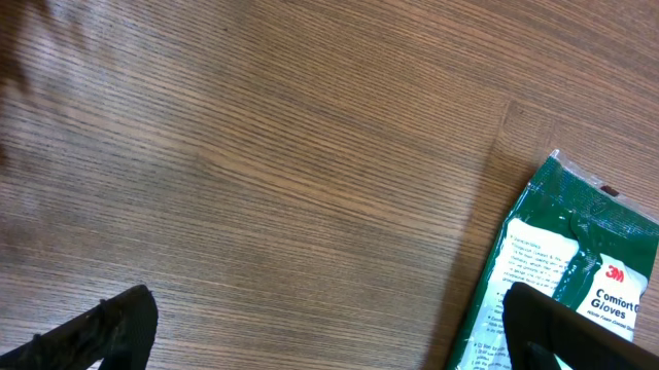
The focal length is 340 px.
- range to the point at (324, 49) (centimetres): 18.5
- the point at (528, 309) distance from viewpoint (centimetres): 8.2
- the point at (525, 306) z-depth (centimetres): 8.3
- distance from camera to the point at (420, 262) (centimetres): 20.5
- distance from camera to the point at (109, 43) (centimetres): 16.4
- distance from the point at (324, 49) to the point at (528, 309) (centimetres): 15.7
